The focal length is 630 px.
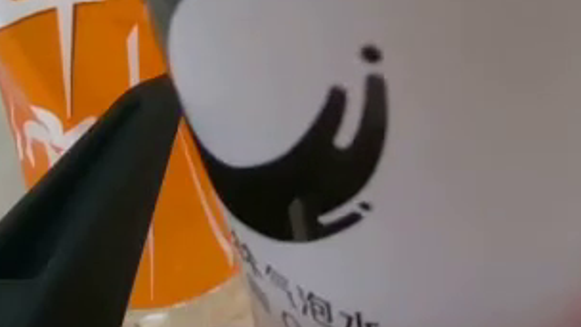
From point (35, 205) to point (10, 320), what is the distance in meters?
0.018

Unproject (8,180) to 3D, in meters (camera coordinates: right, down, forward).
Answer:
(-0.073, 0.004, 0.177)

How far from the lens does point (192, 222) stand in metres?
0.157

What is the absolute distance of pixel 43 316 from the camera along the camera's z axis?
3.00 inches

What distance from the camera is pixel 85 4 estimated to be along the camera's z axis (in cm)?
11.9

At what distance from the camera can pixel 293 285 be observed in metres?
0.067

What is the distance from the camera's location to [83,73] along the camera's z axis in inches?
5.01

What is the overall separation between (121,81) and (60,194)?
43 mm

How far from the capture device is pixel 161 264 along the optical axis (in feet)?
0.526

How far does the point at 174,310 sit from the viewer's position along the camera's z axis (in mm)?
172

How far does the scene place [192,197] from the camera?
15.4cm

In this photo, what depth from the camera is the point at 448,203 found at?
0.052 meters

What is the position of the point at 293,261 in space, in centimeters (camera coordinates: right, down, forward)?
(0.1, 1.0, 6.4)

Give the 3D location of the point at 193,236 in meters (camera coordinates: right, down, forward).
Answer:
(-0.023, 0.017, 0.160)

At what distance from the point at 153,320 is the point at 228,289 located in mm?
20
